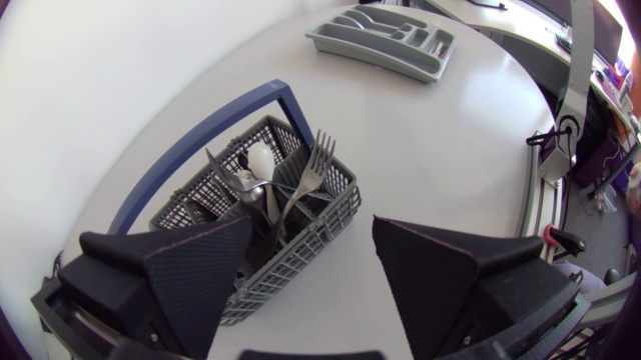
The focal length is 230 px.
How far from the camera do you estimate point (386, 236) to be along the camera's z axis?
9.0 centimetres

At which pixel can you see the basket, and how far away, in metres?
[321,225], 0.218 metres

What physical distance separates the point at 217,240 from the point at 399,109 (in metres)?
0.416

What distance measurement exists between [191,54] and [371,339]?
0.812 metres

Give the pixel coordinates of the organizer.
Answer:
(386, 35)

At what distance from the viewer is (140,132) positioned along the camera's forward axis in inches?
21.80

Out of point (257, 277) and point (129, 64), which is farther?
point (129, 64)

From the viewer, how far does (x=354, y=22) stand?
0.566 metres

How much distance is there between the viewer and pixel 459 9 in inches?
27.54

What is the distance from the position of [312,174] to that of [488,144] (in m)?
0.350

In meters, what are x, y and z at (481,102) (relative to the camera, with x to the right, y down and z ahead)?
(0.376, -0.134, 0.386)

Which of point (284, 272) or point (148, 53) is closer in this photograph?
point (284, 272)

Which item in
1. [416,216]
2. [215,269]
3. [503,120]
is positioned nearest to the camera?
[215,269]

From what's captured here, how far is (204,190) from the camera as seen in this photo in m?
0.261

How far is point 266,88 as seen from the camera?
16.8 centimetres

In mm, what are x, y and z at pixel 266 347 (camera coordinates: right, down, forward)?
(-60, 251, 229)

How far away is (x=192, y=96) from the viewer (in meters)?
0.573

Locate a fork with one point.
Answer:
[313,168]

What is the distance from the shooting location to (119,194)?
429mm

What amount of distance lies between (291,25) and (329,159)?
0.709 metres

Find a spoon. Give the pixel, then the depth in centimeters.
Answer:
[259, 160], 21.9 centimeters
